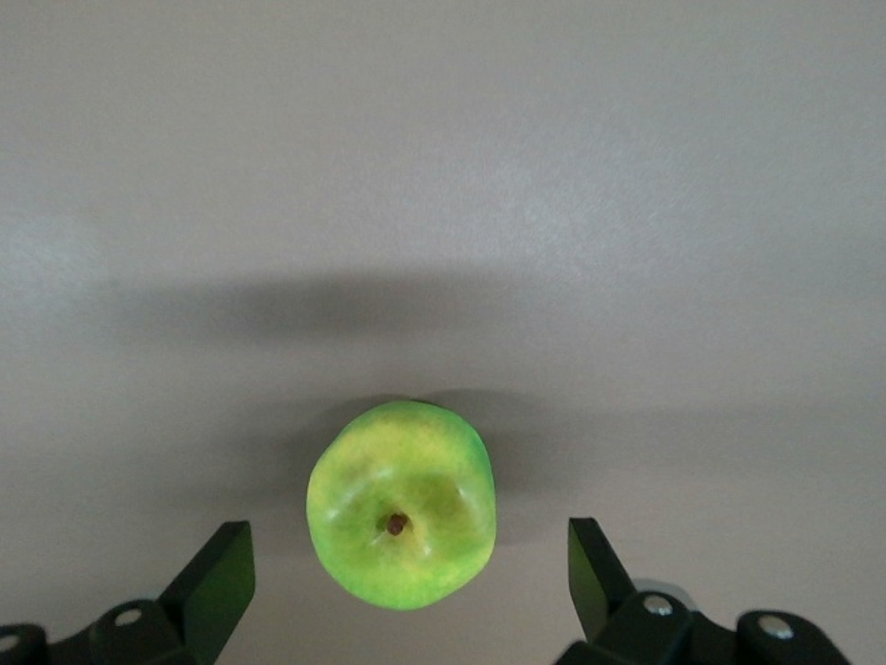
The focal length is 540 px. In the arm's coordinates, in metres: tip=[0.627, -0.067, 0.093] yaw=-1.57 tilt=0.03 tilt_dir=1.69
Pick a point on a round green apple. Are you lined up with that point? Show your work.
Round green apple: at (402, 491)
Spot straight below the gripper: (419, 483)
Offset right in the image ≈ -0.006 m
Offset up in the image ≈ -0.003 m
Image right, in the arm's axes = (cos(yaw), sin(yaw)) = (cos(-1.57), sin(-1.57)) = (0.001, -1.000)
Image up, in the arm's axes = (-sin(yaw), cos(yaw)) = (1.000, 0.001)
Move = offset right * image right + offset up * image up = -0.006 * (0.001, -1.000) + (-0.003) * (1.000, 0.001) = (-0.003, 0.006) m
Goal = tip + move = (0.627, -0.067) + (-0.003, 0.006) = (0.624, -0.061) m
Length of the move = sqrt((-0.003)^2 + 0.006^2) = 0.007 m
Lined up (within 0.02 m)? 0.007 < 0.02, so yes
